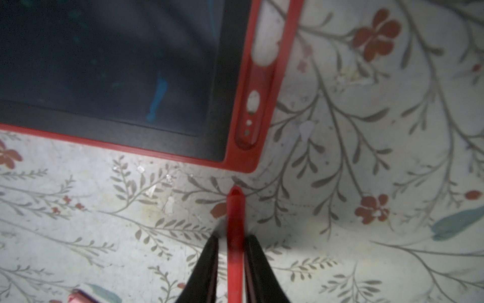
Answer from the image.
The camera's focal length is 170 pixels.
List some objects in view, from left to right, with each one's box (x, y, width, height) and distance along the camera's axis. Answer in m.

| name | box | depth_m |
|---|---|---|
| red plastic object | [0, 0, 304, 173] | 0.073 |
| red LCD writing tablet | [0, 0, 302, 172] | 0.064 |
| red plastic object | [226, 186, 20, 117] | 0.083 |

